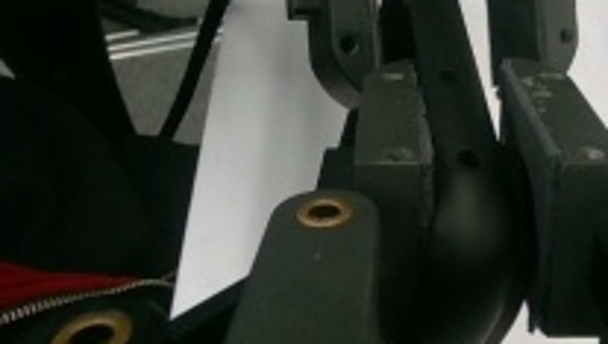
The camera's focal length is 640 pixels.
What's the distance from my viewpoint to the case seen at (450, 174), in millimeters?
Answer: Roughly 89 mm from the viewpoint.
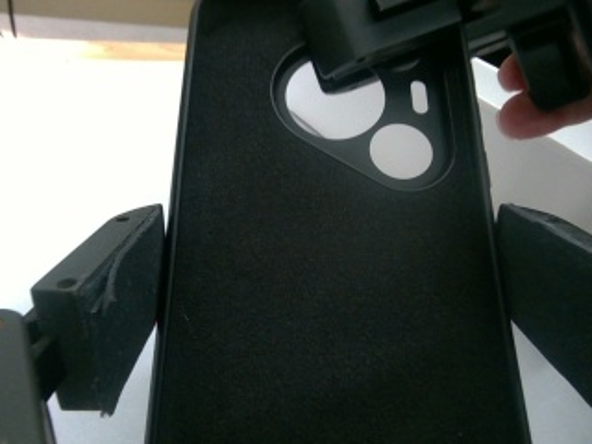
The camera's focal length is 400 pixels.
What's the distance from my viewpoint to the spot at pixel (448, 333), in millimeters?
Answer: Roughly 83 mm from the viewpoint.
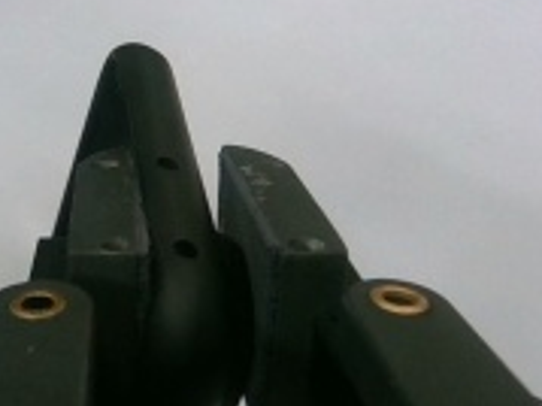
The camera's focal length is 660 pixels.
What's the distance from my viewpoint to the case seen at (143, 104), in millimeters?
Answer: Roughly 134 mm from the viewpoint.
